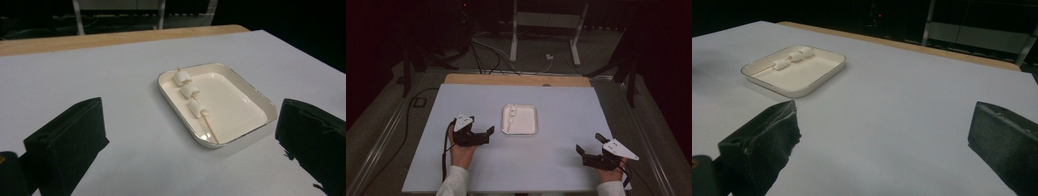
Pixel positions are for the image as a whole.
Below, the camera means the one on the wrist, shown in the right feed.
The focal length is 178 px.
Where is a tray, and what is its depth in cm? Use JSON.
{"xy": [814, 83], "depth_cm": 28.0}
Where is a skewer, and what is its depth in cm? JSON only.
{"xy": [790, 59], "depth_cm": 37.9}
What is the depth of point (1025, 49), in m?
1.341
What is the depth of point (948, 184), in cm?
16.9
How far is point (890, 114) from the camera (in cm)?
24.6
